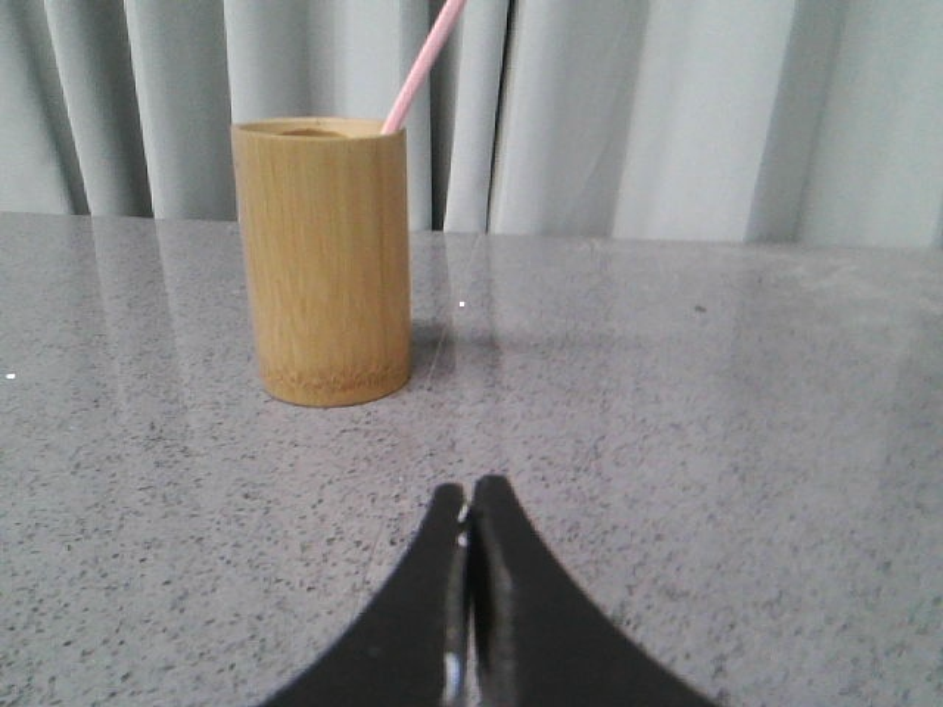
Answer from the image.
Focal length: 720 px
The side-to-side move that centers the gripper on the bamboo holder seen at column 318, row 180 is 7 centimetres to the left.
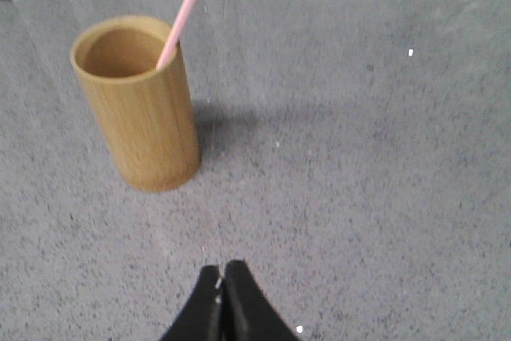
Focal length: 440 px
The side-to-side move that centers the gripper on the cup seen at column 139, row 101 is 6 centimetres to the left.
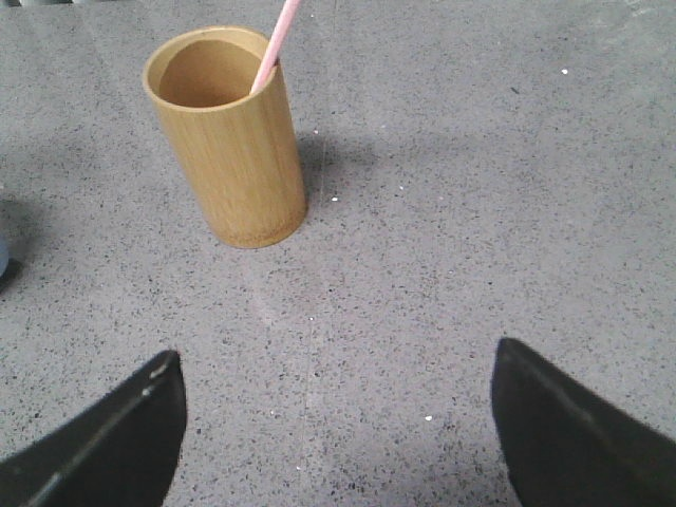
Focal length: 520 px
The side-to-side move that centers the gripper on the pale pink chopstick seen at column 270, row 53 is 4 centimetres to the left.
